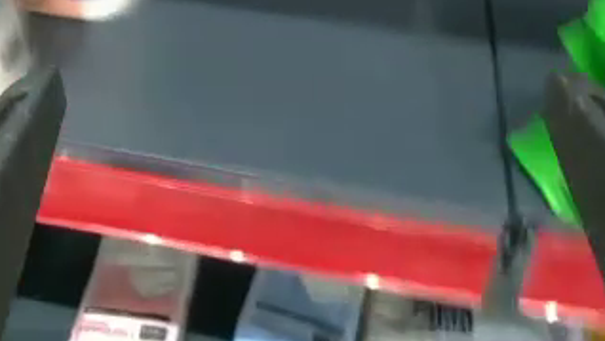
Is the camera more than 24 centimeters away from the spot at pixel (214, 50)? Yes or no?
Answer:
Yes.
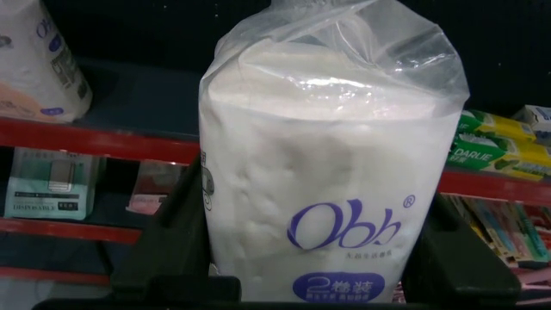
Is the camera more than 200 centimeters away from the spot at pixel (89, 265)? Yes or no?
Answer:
No.
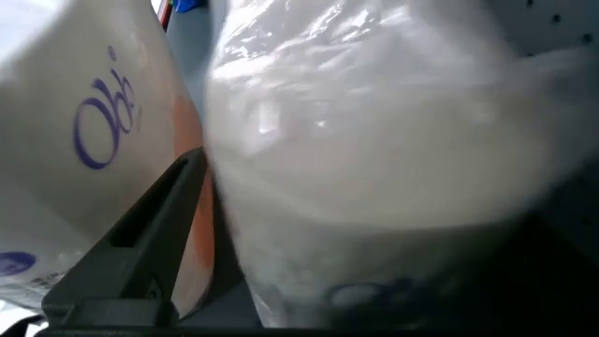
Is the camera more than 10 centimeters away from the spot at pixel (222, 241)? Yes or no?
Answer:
Yes.
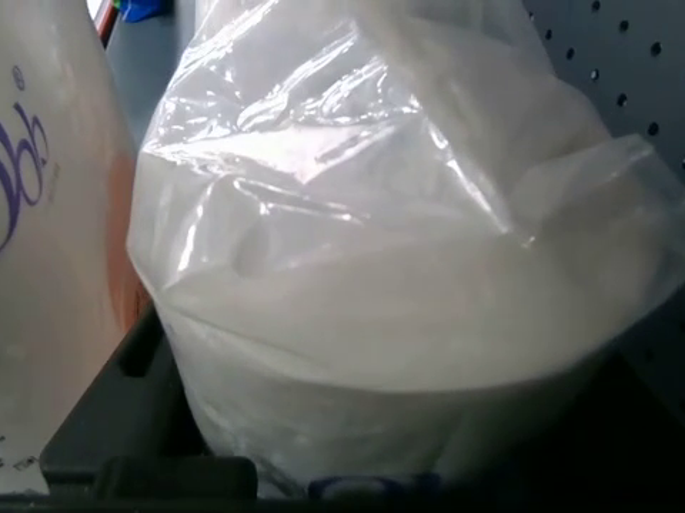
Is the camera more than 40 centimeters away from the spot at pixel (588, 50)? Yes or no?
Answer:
No.
